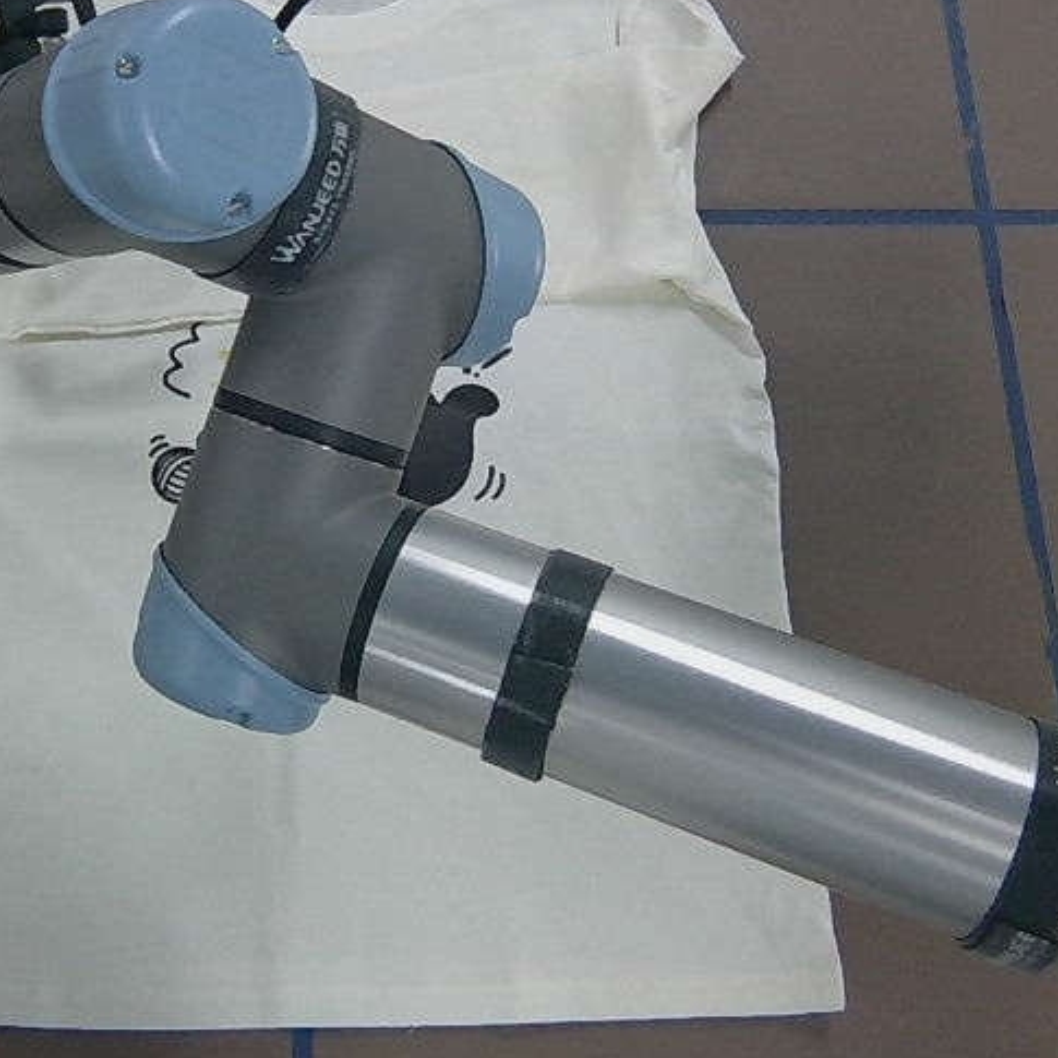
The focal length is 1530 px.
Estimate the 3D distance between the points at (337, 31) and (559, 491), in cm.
31.9
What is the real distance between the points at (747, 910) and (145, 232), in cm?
48.9
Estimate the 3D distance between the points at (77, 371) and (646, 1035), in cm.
45.4
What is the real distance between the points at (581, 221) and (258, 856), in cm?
39.7
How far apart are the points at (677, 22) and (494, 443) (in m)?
0.298
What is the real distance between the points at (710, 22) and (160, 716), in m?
0.526
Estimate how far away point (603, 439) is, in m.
0.851
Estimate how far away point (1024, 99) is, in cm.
93.3
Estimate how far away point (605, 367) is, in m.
0.862
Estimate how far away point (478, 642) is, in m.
0.511
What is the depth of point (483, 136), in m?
0.914
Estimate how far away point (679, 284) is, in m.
0.869
